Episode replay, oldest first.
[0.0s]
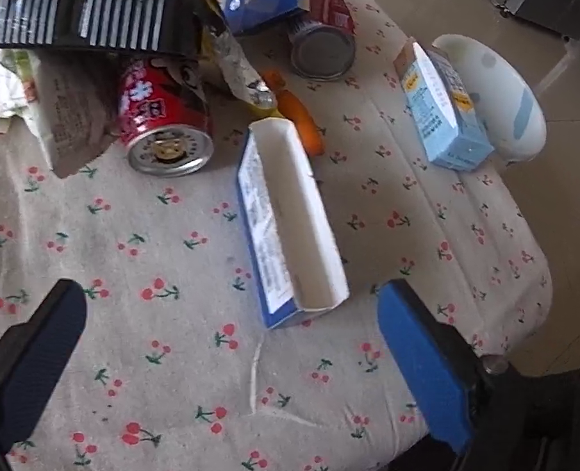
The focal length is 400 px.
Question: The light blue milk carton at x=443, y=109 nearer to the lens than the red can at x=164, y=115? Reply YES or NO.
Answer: NO

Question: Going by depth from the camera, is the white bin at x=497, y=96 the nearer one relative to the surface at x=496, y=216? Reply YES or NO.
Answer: NO

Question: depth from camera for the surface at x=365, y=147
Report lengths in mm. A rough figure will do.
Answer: That's 279 millimetres.

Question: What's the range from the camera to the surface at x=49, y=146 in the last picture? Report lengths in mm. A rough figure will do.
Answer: I'd say 166 millimetres.

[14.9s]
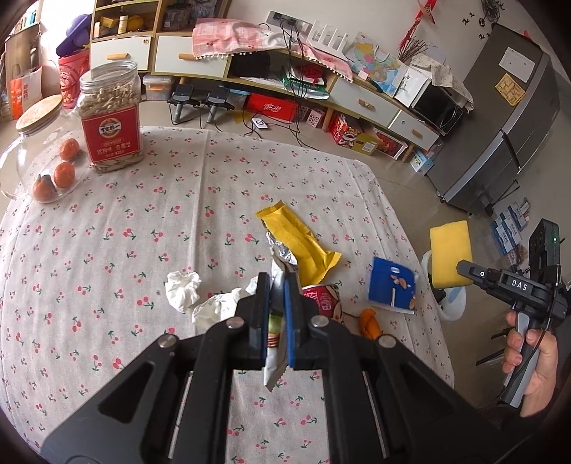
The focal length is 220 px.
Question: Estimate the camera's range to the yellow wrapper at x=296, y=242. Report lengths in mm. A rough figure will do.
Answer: Estimated at 276 millimetres.

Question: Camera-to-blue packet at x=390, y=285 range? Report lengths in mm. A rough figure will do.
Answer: Maybe 283 millimetres.

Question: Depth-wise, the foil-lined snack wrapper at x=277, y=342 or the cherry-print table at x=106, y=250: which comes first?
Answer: That would be the foil-lined snack wrapper.

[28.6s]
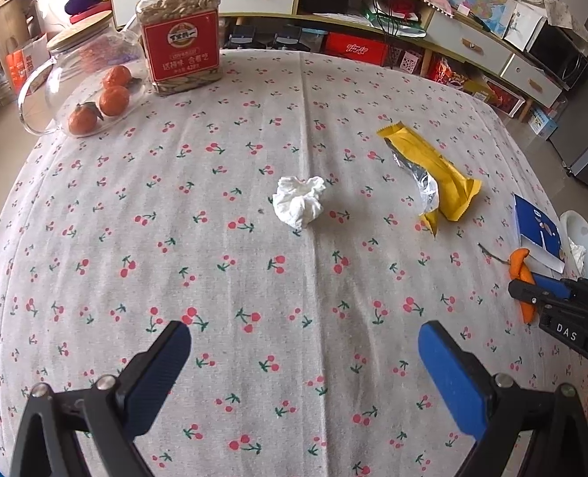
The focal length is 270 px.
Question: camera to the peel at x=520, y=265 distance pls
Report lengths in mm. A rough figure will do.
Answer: That's 193 millimetres.

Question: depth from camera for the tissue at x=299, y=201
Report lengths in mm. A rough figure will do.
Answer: 191 millimetres or so.

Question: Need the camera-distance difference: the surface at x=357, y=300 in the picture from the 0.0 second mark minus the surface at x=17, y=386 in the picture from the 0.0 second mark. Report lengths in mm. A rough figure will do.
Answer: The gap is 166 millimetres.

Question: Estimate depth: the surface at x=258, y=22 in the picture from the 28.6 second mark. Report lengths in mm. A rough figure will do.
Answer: Approximately 855 millimetres.

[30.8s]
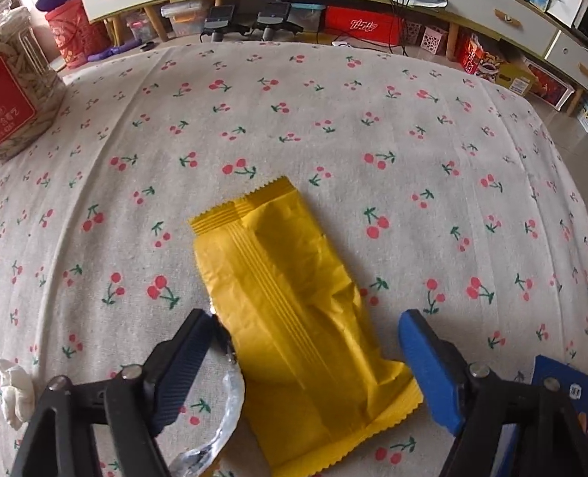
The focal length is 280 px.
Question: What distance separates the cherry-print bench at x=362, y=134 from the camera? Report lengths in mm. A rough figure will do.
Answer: Roughly 163 millimetres.

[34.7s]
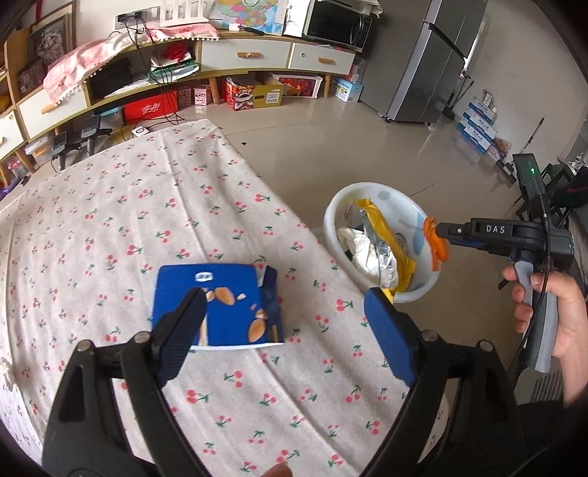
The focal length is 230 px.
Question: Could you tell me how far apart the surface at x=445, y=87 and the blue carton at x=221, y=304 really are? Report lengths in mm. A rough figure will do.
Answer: It's about 2098 millimetres.

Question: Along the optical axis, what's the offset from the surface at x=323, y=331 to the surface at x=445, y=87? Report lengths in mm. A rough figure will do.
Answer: 1017 millimetres behind.

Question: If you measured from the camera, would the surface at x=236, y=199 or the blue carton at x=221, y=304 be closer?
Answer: Going with the blue carton at x=221, y=304.

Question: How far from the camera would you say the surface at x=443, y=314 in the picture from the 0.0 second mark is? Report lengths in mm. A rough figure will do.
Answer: I'd say 241 millimetres.

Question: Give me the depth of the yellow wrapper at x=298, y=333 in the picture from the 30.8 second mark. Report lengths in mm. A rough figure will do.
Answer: Its depth is about 98 millimetres.

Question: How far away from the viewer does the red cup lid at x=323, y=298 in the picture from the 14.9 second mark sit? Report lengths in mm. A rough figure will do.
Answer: It's 207 millimetres away.

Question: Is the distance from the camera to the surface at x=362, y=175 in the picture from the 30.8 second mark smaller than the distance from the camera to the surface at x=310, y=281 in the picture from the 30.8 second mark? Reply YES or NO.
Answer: NO

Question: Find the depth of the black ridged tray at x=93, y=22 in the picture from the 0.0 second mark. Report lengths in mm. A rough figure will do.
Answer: Maybe 143 millimetres.

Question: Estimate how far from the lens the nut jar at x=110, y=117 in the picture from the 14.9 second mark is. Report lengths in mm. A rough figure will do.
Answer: It's about 193 millimetres away.

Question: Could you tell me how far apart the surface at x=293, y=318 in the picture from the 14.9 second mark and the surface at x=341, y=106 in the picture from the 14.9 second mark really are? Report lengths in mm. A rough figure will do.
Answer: Roughly 1271 millimetres in a straight line.

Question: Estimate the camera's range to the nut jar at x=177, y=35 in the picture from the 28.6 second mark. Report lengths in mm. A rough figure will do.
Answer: I'd estimate 211 millimetres.

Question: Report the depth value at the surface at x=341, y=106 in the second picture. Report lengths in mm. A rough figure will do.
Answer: Close to 1074 millimetres.

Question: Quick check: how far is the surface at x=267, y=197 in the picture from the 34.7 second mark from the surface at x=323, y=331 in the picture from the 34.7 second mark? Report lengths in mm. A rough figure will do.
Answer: 164 millimetres

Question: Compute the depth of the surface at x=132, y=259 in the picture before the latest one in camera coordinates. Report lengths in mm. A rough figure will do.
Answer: Approximately 128 millimetres.

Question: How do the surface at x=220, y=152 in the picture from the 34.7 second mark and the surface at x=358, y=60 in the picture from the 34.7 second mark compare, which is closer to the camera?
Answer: The surface at x=220, y=152 in the picture from the 34.7 second mark is closer to the camera.

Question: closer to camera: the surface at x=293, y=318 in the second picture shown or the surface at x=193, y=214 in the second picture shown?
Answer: The surface at x=293, y=318 in the second picture shown sits closer.

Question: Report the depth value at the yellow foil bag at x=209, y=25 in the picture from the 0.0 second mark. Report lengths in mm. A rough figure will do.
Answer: The camera is 204 millimetres from the yellow foil bag at x=209, y=25 in the picture from the 0.0 second mark.

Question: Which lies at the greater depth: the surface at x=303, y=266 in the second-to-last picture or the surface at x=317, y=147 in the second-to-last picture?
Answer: My answer is the surface at x=317, y=147 in the second-to-last picture.

